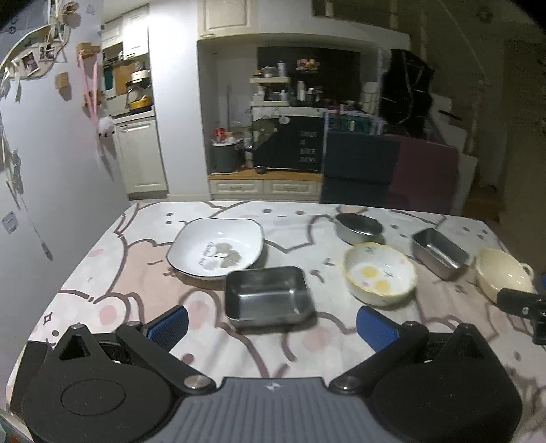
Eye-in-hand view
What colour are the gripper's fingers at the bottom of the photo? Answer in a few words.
Black
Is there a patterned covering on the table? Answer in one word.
Yes
How long would a straight line from the square steel tray seen at (x=268, y=295) to the pink patterned cloth seen at (x=137, y=293) be in centimetres?
About 25.9 centimetres.
Give me the depth of the white squarish bowl seen at (x=217, y=248). Use centimetres.
About 55.8 centimetres.
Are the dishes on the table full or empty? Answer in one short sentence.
The dishes look empty.
